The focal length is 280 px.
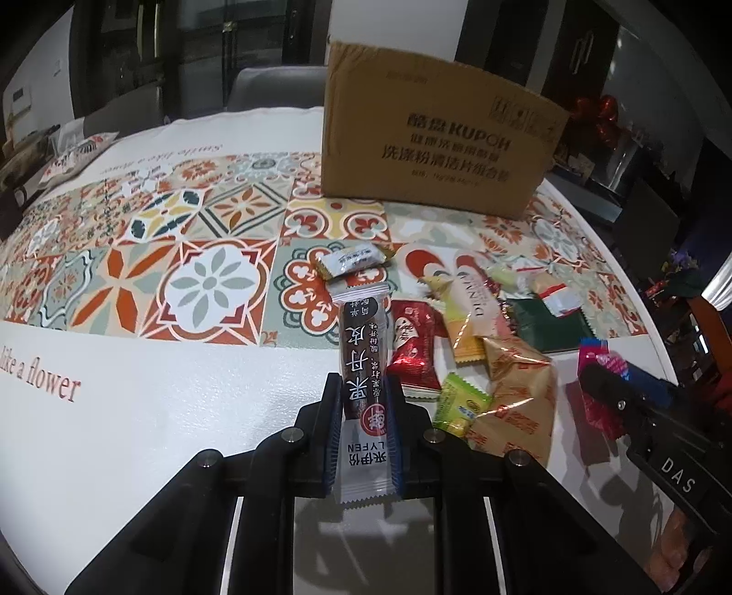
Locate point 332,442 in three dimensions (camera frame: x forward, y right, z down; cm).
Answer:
(7.8, -0.9, 3.9)

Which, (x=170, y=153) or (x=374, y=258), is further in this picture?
(x=170, y=153)

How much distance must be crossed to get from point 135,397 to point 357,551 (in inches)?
5.79

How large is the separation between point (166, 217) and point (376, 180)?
0.211 meters

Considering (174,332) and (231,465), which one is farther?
(174,332)

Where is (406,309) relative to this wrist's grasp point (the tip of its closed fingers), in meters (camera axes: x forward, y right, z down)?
(0.032, 0.026, -0.036)

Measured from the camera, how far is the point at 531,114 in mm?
173

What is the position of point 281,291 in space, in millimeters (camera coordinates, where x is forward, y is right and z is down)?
(180, -53, -13)

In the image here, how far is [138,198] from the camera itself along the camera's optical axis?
23.9 centimetres

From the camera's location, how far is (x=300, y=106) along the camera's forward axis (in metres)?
0.515

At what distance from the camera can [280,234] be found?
21.6 centimetres

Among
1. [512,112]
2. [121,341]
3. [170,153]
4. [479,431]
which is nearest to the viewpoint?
[479,431]

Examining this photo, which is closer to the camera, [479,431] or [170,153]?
[479,431]

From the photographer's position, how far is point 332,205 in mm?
248

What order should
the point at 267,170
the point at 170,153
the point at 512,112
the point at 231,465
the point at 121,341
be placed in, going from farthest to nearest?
the point at 170,153 → the point at 267,170 → the point at 512,112 → the point at 121,341 → the point at 231,465

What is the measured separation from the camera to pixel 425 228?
244mm

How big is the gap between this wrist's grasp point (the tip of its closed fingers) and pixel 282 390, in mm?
44

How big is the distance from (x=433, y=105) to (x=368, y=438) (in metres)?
0.237

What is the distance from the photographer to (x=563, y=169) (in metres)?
1.647

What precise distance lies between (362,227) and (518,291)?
0.143m

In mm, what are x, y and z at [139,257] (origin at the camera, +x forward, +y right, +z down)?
(184, -192, -46)

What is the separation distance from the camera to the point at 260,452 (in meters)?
0.065

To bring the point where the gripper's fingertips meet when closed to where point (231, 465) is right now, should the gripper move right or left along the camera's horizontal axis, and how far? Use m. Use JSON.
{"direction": "left", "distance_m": 0.037}

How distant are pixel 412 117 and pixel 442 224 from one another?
0.105m

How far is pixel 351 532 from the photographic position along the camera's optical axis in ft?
0.335

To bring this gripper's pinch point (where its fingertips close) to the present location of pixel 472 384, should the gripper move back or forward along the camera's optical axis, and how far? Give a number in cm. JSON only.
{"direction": "forward", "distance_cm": 2.6}
